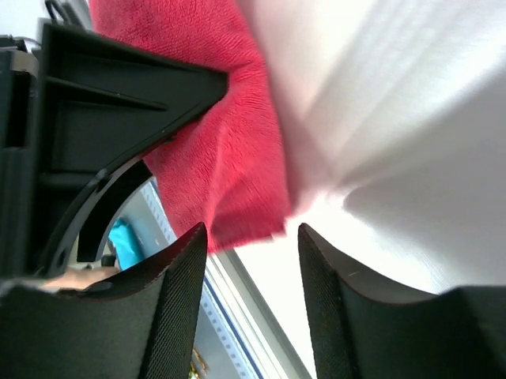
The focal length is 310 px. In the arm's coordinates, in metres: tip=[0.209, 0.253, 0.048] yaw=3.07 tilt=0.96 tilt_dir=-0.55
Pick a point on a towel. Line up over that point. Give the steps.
Towel: at (220, 175)
Where the gripper would land: (269, 219)
Error right in the picture ≈ -0.022 m
Error up in the picture ≈ 0.021 m
Picture right, in the arm's axes = (cos(yaw), sin(yaw)) = (cos(3.07), sin(3.07)) = (-0.997, 0.072)
Picture up, in the arm's axes = (-sin(yaw), cos(yaw)) = (-0.072, -0.997)
Move = error right × picture right + error up × picture up = -0.022 × (-0.997, 0.072) + 0.021 × (-0.072, -0.997) = (0.020, -0.023) m
Goal = tip + move = (0.209, 0.253) + (0.020, -0.023) = (0.229, 0.230) m
Length of the move = √(0.020² + (-0.023)²) = 0.030 m
Lined up before the move (within 0.02 m)? 0.030 ≥ 0.02, so no
